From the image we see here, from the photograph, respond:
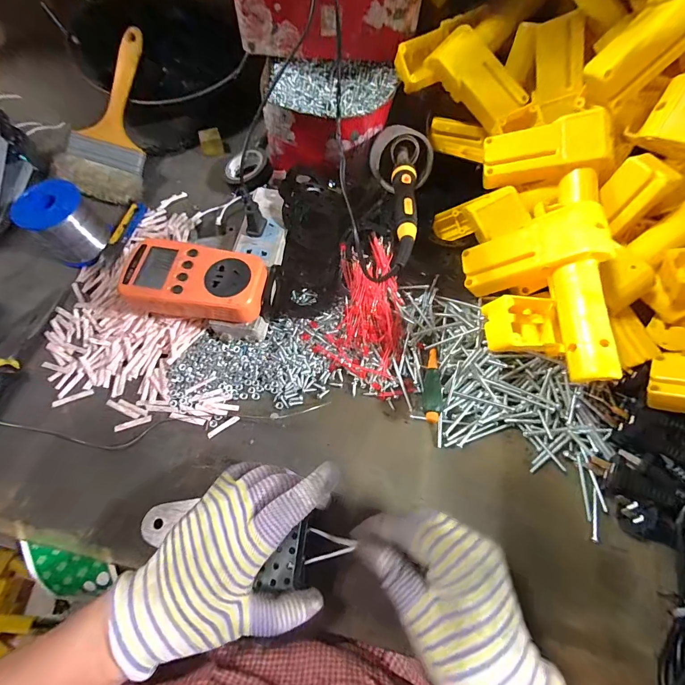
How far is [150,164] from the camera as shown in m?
0.460

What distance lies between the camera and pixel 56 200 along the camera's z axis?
0.355 meters

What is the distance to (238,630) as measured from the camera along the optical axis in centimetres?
22.8

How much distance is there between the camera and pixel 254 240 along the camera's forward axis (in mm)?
379

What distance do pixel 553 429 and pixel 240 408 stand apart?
298mm

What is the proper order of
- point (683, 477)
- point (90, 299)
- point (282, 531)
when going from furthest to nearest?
point (90, 299) > point (683, 477) > point (282, 531)

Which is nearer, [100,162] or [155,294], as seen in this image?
[155,294]

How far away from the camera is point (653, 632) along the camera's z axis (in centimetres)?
26.9

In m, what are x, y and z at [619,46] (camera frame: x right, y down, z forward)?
(0.229, -0.245, 0.287)

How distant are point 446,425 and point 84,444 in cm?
33.7

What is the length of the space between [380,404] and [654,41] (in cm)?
37.6

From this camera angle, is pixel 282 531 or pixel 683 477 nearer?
pixel 282 531

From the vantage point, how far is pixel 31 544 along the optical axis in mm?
286

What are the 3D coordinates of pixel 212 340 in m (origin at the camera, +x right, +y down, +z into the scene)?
(-0.134, -0.002, 0.358)

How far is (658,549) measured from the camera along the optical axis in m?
0.294

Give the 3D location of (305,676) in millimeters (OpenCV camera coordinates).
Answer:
(-28, 246, 256)

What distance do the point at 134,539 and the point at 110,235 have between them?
324 millimetres

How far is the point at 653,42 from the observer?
0.909 feet

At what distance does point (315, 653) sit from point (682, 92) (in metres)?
0.546

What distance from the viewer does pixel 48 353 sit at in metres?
0.350

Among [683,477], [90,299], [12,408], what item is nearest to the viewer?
[683,477]

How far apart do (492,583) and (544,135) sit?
1.235 feet

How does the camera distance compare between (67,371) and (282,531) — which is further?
(67,371)
